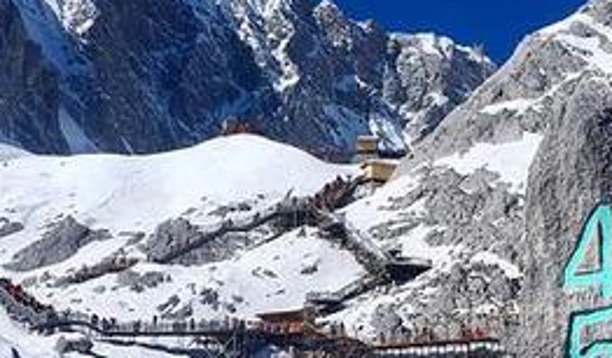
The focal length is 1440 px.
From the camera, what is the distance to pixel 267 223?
76.9 m

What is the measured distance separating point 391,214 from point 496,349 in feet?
73.0

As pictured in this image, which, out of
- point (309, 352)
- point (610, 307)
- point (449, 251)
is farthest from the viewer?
point (449, 251)

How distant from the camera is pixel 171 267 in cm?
7172

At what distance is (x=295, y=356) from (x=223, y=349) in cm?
292

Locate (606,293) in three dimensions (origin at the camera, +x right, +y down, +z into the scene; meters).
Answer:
(1.65, 0.63, 7.88)

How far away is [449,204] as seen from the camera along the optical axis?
74.3 meters

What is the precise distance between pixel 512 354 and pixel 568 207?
0.90 metres

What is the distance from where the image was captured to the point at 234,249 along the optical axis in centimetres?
7470

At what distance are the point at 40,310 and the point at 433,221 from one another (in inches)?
854

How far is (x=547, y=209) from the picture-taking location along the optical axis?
8.29 meters

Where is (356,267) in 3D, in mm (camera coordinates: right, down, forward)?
(2408, 4254, 69089)

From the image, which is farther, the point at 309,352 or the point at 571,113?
the point at 309,352

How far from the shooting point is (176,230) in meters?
77.1

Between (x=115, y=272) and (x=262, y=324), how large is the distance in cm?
1444

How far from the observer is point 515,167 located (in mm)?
78446

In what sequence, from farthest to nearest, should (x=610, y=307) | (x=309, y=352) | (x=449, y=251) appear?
(x=449, y=251) → (x=309, y=352) → (x=610, y=307)

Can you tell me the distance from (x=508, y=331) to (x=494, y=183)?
66002 mm

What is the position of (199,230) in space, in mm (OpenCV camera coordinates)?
(-5609, 2726, 76633)

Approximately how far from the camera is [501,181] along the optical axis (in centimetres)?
7465

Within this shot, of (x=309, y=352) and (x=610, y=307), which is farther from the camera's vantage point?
(x=309, y=352)

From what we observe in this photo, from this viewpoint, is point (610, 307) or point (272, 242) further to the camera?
point (272, 242)

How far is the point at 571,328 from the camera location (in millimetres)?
7947
